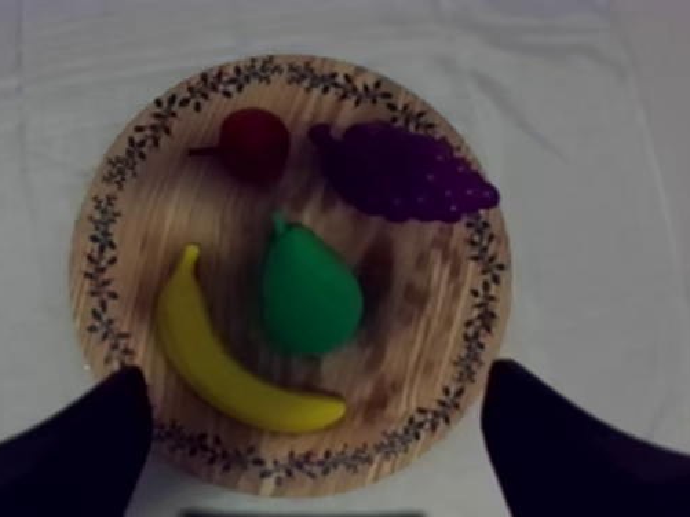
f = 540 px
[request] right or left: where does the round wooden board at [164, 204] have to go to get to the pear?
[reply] Right.
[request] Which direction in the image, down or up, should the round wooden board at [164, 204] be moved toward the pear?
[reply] Down.
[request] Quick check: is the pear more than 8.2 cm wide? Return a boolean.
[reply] False
